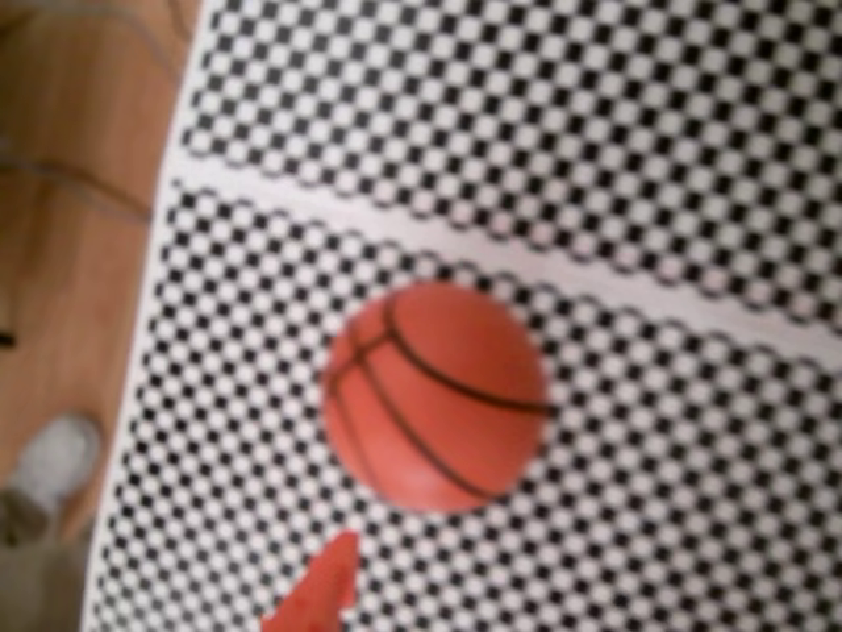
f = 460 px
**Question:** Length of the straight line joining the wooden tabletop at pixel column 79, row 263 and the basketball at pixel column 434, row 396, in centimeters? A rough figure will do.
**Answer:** 109 cm

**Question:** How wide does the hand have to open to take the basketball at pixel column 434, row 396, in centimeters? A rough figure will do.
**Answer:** 6 cm

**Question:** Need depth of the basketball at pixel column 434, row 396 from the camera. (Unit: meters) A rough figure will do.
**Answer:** 0.10 m

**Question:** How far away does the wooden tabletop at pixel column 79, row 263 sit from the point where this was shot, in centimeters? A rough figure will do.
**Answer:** 93 cm

